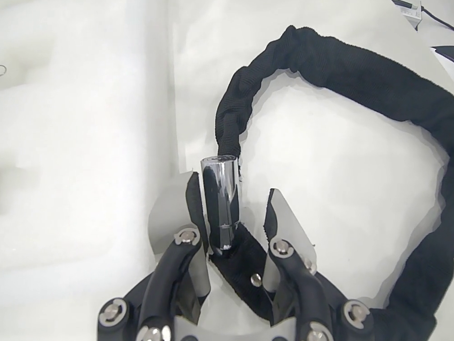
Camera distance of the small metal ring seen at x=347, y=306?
2.8 in
